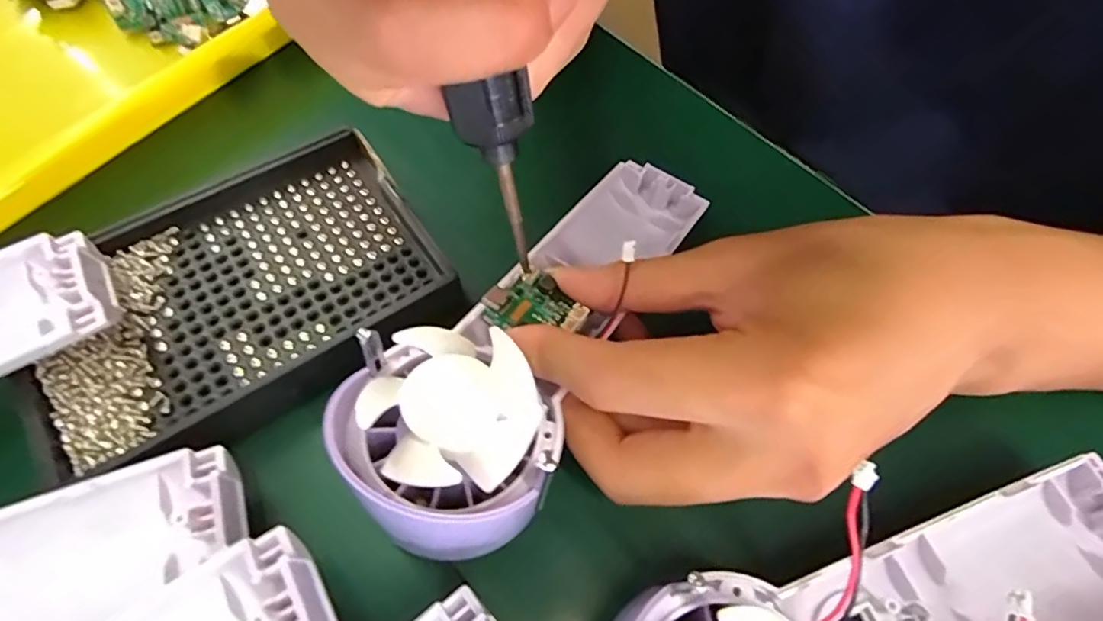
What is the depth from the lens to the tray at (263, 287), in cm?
20.3
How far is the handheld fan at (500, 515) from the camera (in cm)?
18.9
